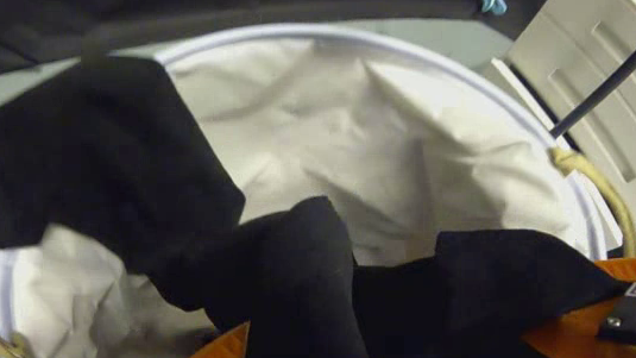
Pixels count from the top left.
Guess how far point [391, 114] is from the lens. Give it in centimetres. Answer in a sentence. It's roughly 31.6 cm from the lens.
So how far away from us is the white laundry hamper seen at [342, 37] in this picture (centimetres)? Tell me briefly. 26.7 cm, roughly.
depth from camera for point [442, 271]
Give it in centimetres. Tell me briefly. Roughly 17.5 cm.
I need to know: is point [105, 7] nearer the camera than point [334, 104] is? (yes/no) no
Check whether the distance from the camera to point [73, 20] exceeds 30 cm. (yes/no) yes
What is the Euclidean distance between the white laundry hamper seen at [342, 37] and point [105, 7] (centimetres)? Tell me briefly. About 65.8 cm apart.
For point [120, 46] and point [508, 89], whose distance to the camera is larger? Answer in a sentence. It's point [120, 46].
